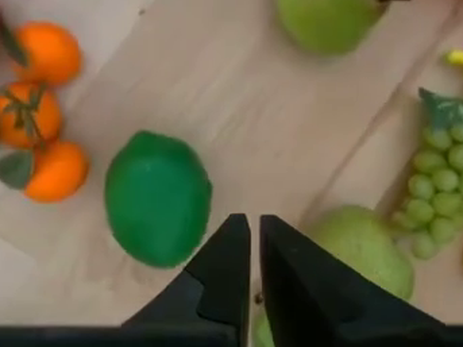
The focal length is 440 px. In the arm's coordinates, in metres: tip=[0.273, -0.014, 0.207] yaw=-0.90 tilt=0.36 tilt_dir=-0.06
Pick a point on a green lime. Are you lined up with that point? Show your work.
Green lime: at (157, 196)
Going straight down, the gripper lands at: (164, 167)
Error right in the picture ≈ -0.005 m
Error up in the picture ≈ -0.016 m
Picture right, in the arm's axes = (cos(yaw), sin(yaw)) = (cos(-0.90), sin(-0.90)) = (0.622, -0.783)
Picture up, in the arm's axes = (-sin(yaw), cos(yaw)) = (0.783, 0.622)
Move = error right * picture right + error up * picture up = -0.005 * (0.622, -0.783) + (-0.016) * (0.783, 0.622) = (-0.016, -0.006) m
Goal = tip + move = (0.273, -0.014) + (-0.016, -0.006) = (0.257, -0.020) m
Length of the move = sqrt((-0.016)^2 + (-0.006)^2) = 0.017 m
Lined up (within 0.02 m)? 0.017 < 0.02, so yes
